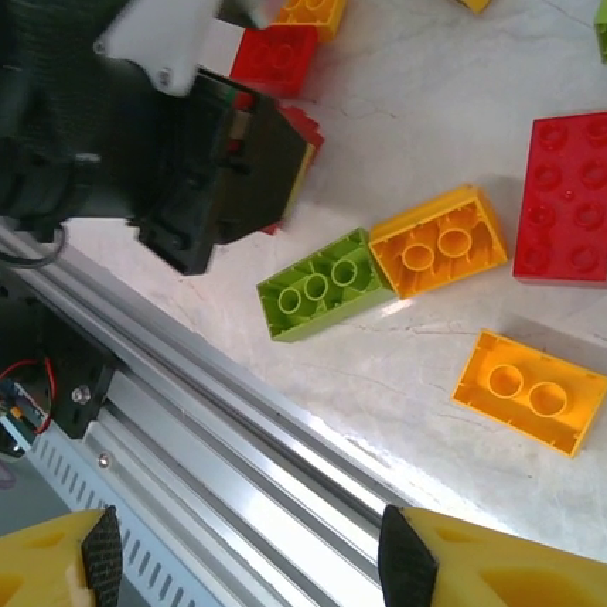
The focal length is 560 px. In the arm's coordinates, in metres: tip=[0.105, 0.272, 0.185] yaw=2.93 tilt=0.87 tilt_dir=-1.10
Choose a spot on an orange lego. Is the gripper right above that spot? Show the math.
Orange lego: pixel (539, 395)
Spot straight below the gripper: (500, 467)
Error right in the picture ≈ 0.021 m
Error up in the picture ≈ 0.028 m
Picture right, in the arm's axes = (cos(yaw), sin(yaw)) = (cos(2.93), sin(2.93)) = (-0.978, 0.210)
Picture up, in the arm's axes = (-sin(yaw), cos(yaw)) = (-0.210, -0.978)
Move = error right × picture right + error up × picture up = 0.021 × (-0.978, 0.210) + 0.028 × (-0.210, -0.978) = (-0.026, -0.023) m
New position = tip + move = (0.105, 0.272) + (-0.026, -0.023) = (0.079, 0.249) m
Length of the move = √((-0.026)² + (-0.023)²) = 0.035 m
Lined up (within 0.02 m)? 0.035 ≥ 0.02, so no
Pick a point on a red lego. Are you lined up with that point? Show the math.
Red lego: pixel (577, 152)
Spot straight below the gripper: (500, 467)
Error right in the picture ≈ 0.043 m
Error up in the picture ≈ 0.119 m
Picture right, in the arm's axes = (cos(yaw), sin(yaw)) = (cos(2.93), sin(2.93)) = (-0.978, 0.210)
Picture up, in the arm's axes = (-sin(yaw), cos(yaw)) = (-0.210, -0.978)
Move = error right × picture right + error up × picture up = 0.043 × (-0.978, 0.210) + 0.119 × (-0.210, -0.978) = (-0.067, -0.107) m
New position = tip + move = (0.105, 0.272) + (-0.067, -0.107) = (0.038, 0.165) m
Length of the move = √((-0.067)² + (-0.107)²) = 0.126 m
Lined up (within 0.02 m)? 0.126 ≥ 0.02, so no
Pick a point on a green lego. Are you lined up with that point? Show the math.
Green lego: pixel (336, 283)
Spot straight below the gripper: (500, 467)
Error right in the picture ≈ -0.060 m
Error up in the picture ≈ 0.084 m
Picture right, in the arm's axes = (cos(yaw), sin(yaw)) = (cos(2.93), sin(2.93)) = (-0.978, 0.210)
Picture up, in the arm's axes = (-sin(yaw), cos(yaw)) = (-0.210, -0.978)
Move = error right × picture right + error up × picture up = -0.060 × (-0.978, 0.210) + 0.084 × (-0.210, -0.978) = (0.041, -0.095) m
New position = tip + move = (0.105, 0.272) + (0.041, -0.095) = (0.146, 0.177) m
Length of the move = √(0.041² + (-0.095)²) = 0.103 m
Lined up (within 0.02 m)? 0.103 ≥ 0.02, so no
